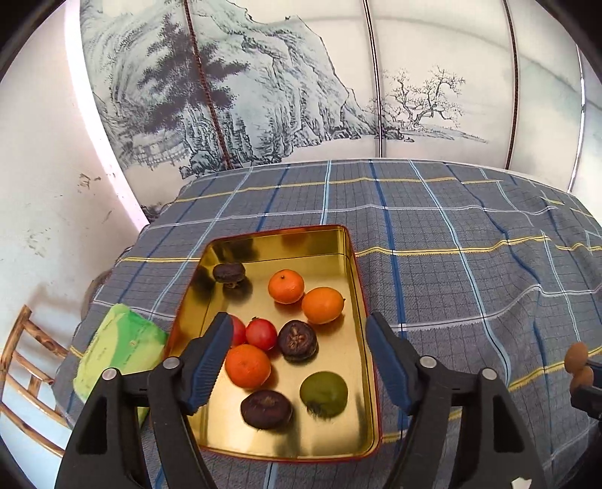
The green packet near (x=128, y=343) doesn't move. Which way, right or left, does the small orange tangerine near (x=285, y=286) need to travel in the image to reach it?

Left

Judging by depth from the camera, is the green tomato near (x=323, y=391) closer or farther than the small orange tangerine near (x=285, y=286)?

Closer

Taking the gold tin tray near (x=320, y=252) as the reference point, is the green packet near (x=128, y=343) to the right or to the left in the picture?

Left

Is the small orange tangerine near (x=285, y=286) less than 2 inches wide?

Yes

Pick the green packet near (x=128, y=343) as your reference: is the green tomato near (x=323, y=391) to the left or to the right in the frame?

Right

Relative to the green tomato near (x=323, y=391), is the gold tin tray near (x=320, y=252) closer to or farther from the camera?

Farther

